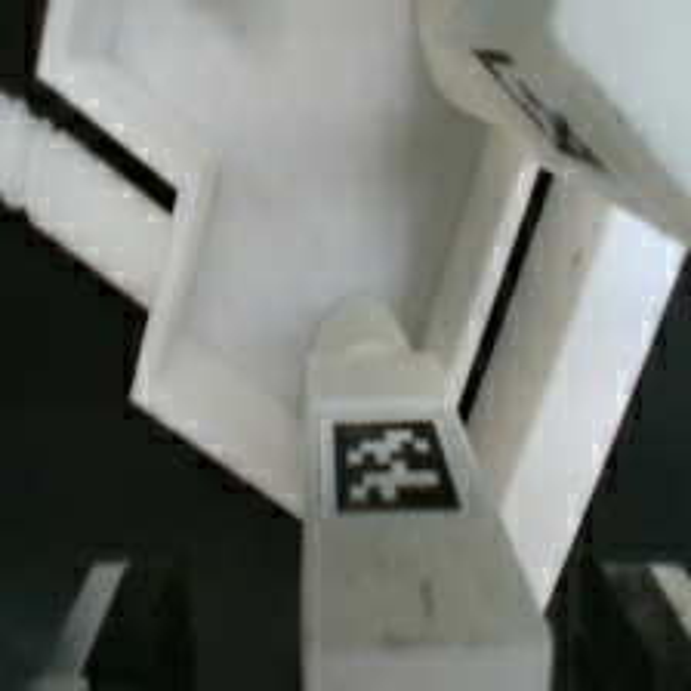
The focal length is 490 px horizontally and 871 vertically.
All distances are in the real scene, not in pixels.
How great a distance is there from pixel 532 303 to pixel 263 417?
7.8 cm

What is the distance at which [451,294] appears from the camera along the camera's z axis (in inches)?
5.29

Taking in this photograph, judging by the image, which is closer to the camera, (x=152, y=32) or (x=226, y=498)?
(x=152, y=32)

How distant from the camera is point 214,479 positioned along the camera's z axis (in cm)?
15.1

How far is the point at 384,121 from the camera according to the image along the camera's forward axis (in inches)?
5.28

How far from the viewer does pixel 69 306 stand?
0.14m

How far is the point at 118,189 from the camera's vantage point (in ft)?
0.38

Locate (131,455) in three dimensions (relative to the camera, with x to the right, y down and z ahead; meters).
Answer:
(-0.066, 0.019, 0.147)

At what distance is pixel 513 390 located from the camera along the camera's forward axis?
0.14m

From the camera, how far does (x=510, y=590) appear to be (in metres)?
0.07

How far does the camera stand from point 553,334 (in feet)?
0.42

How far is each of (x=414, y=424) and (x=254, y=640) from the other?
0.298 ft

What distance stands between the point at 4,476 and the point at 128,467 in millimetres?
36

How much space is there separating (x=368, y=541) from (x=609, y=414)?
0.273ft

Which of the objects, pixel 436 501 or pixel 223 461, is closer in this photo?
pixel 436 501

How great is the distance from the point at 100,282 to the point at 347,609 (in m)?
0.10

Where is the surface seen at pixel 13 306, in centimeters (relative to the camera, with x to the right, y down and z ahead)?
(-9.5, -0.5, 13.7)

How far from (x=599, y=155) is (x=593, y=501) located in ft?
0.36

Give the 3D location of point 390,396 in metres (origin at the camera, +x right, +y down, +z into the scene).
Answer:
(0.009, 0.007, 0.104)

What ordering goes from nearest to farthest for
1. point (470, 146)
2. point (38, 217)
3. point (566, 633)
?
point (38, 217)
point (470, 146)
point (566, 633)

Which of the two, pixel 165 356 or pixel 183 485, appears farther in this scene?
pixel 183 485

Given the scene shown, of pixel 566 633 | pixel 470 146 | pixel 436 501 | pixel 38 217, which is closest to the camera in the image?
pixel 436 501

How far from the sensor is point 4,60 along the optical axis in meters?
0.13
